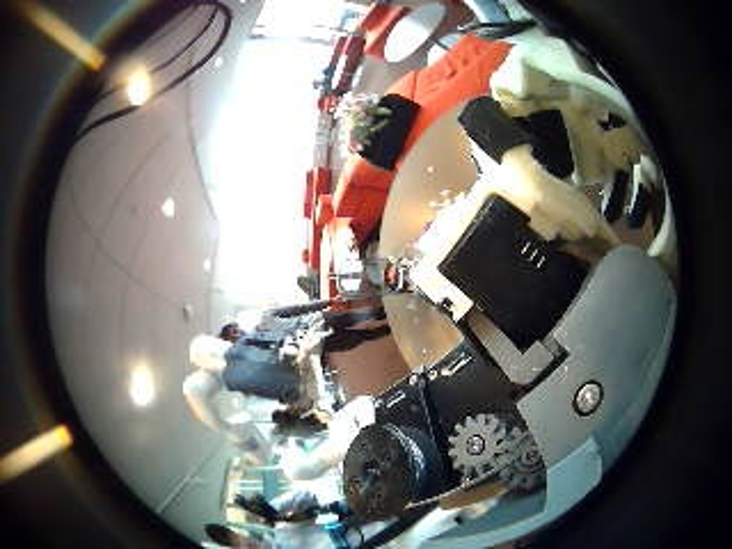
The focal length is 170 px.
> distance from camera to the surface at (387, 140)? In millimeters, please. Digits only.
713
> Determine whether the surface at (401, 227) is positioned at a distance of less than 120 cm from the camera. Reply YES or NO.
YES
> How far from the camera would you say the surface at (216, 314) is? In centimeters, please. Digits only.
286.0
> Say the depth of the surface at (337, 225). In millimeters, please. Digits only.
2398
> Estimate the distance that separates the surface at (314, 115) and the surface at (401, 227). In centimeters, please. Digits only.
631.8
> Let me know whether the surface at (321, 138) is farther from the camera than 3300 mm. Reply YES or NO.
YES
